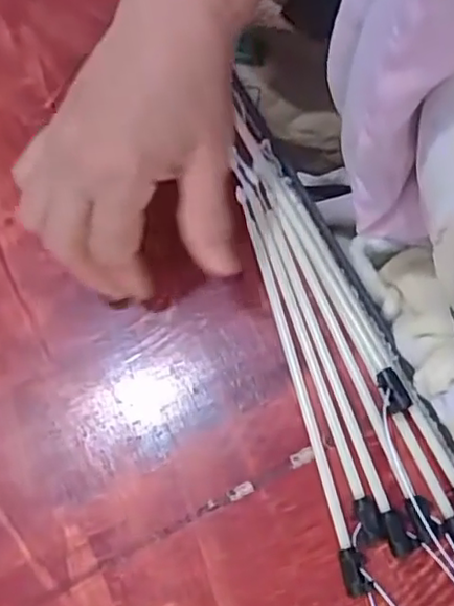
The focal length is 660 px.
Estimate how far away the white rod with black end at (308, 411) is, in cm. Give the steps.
Endpoints: (250, 197), (359, 595)
Actual span ~ 22.0 cm
Span in pixels = sqrt((359 - 250)**2 + (595 - 197)**2) = 413 px
Depth = focal length * actual span / span in pixels = 660 * 22.0 / 413 = 35.2 cm
